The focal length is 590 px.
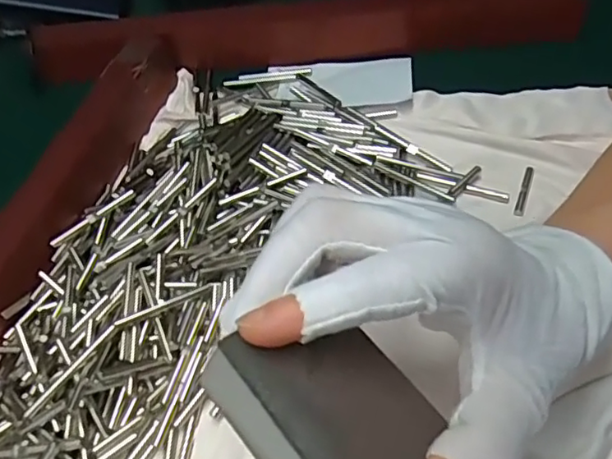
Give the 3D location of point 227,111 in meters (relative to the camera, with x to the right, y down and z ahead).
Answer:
(-0.054, -0.083, 0.409)

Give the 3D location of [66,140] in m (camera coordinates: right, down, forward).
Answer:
(-0.144, -0.054, 0.354)

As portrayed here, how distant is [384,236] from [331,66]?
0.261m

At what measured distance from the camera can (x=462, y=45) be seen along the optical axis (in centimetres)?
41.9

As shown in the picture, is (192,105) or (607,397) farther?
(192,105)

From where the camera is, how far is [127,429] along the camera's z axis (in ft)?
0.909

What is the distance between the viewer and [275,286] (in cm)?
19.0

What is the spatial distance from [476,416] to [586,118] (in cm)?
25.3

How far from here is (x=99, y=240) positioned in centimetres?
34.0

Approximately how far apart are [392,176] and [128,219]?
156 mm

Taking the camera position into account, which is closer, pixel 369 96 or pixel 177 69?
pixel 369 96

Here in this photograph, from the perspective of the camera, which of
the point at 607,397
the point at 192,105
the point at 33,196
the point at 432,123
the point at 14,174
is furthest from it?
the point at 14,174

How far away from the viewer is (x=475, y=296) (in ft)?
0.589

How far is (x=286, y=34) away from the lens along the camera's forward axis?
0.422 metres

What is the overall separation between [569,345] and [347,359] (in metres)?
0.075

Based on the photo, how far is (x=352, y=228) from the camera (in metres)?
0.192

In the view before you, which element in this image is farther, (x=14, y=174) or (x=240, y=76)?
(x=14, y=174)

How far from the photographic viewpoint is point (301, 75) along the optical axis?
0.423 m

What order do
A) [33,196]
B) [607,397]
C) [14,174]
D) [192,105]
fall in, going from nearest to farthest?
[607,397] → [33,196] → [192,105] → [14,174]

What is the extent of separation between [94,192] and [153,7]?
0.837 ft

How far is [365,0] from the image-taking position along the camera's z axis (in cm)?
41.2

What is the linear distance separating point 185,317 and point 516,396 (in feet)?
0.593

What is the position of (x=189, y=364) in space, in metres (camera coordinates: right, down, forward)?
(-0.056, 0.065, 0.289)
